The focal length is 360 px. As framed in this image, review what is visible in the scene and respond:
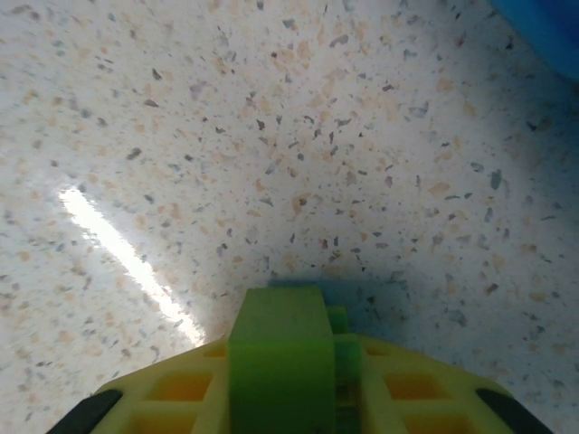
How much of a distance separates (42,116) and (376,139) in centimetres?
9.1

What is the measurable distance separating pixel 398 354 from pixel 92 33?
111 millimetres

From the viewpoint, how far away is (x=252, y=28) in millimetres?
91

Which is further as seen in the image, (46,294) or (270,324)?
(46,294)

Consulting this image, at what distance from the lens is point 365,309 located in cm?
9.8

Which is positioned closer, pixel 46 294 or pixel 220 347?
pixel 220 347

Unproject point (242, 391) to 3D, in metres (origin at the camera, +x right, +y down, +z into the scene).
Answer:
(-0.009, 0.031, 0.064)

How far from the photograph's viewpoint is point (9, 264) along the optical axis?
0.102 meters

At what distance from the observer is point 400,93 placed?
0.300 ft

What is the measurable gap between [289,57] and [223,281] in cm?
6.3

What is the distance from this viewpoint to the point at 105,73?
0.310ft

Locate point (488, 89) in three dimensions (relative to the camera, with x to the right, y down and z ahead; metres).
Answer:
(0.051, -0.034, 0.090)

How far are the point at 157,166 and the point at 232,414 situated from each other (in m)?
0.065

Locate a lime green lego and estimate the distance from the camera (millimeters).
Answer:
(276, 348), 64 millimeters

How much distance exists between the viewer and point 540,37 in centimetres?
6.4

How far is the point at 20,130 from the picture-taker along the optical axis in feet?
0.319

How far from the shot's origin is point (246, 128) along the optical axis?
3.71 inches
